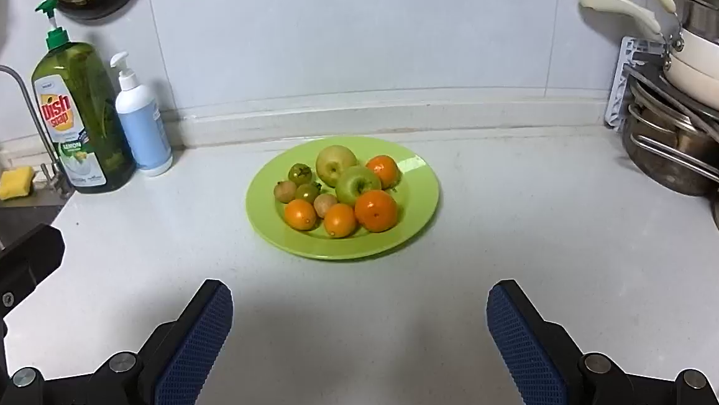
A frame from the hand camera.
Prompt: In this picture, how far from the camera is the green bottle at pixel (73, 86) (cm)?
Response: It's 38.8 cm away.

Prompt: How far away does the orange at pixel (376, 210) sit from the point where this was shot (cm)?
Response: 37.0 cm, roughly.

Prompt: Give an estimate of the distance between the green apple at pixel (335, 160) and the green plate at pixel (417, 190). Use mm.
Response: Somewhere around 101 mm.

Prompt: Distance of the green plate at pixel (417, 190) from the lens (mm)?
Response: Looks like 435 mm.

